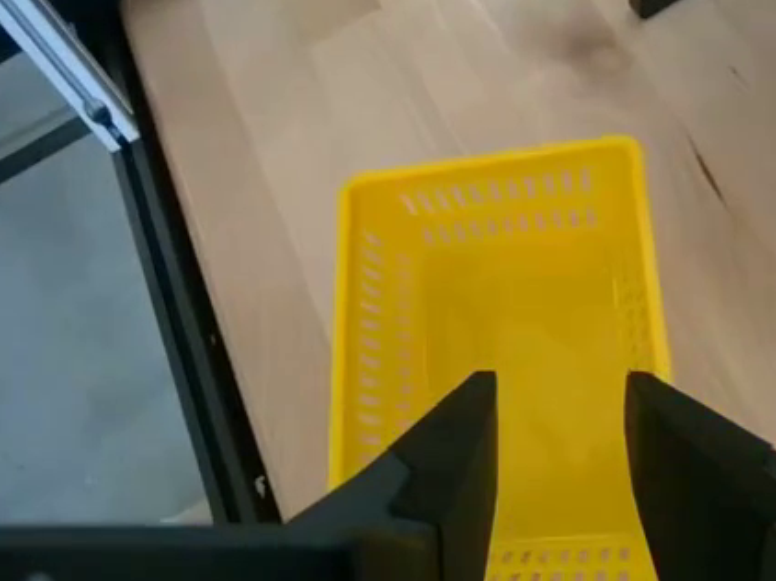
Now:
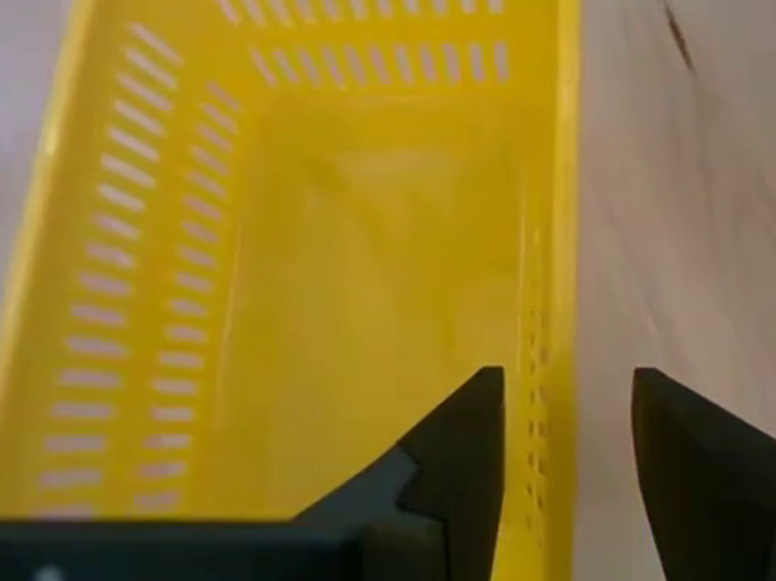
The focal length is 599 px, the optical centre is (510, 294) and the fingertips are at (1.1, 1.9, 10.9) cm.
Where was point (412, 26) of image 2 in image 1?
[531, 204]
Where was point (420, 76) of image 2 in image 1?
[533, 229]
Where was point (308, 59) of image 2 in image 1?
[459, 229]
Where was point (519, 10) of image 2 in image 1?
[603, 189]
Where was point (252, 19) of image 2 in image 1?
[426, 211]
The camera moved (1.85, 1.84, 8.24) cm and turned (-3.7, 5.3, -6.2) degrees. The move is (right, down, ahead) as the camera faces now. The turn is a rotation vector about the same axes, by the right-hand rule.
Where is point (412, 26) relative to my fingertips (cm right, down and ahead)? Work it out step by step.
Same point in image 1: (531, 204)
Lens distortion: small
With the camera's turn undone = (531, 204) rotated by (3.7, -5.3, 6.2) degrees = (487, 164)
Disparity in y = 164 - 26 = 138 px
Pixels from centre = 164 - 294 = -130 px
Depth = (focal length · move down - pixels from centre · move ahead) / disparity = (599 · 1.84 - (-130) · 8.24) / 138 = (1102.16 - (-1071.2)) / 138 = 2173.36 / 138 = 15.7 cm
Right of the camera = (x - centre x) · depth / focal length = (412 - 510) · 15.7 / 599 = -2.6 cm
Down from the camera = (y - centre y) · depth / focal length = (26 - 294) · 15.7 / 599 = -7.0 cm
Offset = (right, down, depth) - fingertips = (-2.6, -7.0, 15.7) - (1.1, 1.9, 10.9) = (-3.7, -8.9, 4.8) cm
Between the fingers? no
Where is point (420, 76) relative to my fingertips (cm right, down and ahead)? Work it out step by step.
Same point in image 1: (533, 229)
Lens distortion: small
With the camera's turn undone = (533, 229) rotated by (3.7, -5.3, 6.2) degrees = (487, 189)
Disparity in y = 189 - 76 = 113 px
Pixels from centre = 189 - 294 = -105 px
Depth = (focal length · move down - pixels from centre · move ahead) / disparity = (599 · 1.84 - (-105) · 8.24) / 113 = (1102.16 - (-865.2)) / 113 = 1967.36 / 113 = 17.4 cm
Right of the camera = (x - centre x) · depth / focal length = (420 - 510) · 17.4 / 599 = -2.6 cm
Down from the camera = (y - centre y) · depth / focal length = (76 - 294) · 17.4 / 599 = -6.3 cm
Offset = (right, down, depth) - fingertips = (-2.6, -6.3, 17.4) - (1.1, 1.9, 10.9) = (-3.7, -8.2, 6.5) cm
Between the fingers? no
